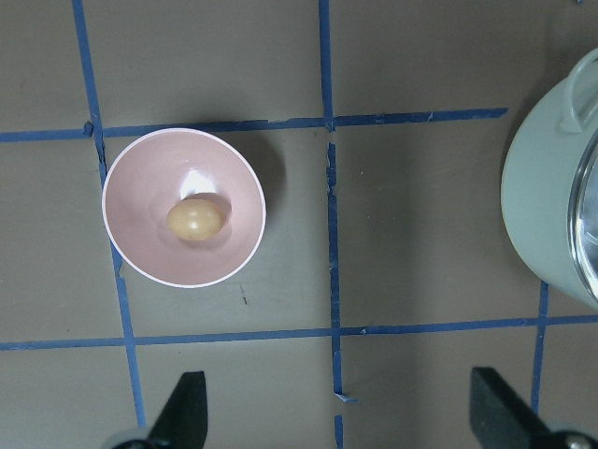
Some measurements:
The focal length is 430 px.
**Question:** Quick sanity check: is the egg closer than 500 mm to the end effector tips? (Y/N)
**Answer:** Y.

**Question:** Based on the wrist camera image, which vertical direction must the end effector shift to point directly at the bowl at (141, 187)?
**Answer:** Going by the hand-eye camera, the hand must shift toward the bowl up.

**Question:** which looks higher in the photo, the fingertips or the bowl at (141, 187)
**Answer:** The bowl at (141, 187) is higher in the photo.

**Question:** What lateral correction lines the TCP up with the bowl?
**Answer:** The arm's lateral step to align the jaws with the bowl is 173 mm left.

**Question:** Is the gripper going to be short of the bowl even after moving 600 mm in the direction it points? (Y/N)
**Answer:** N.

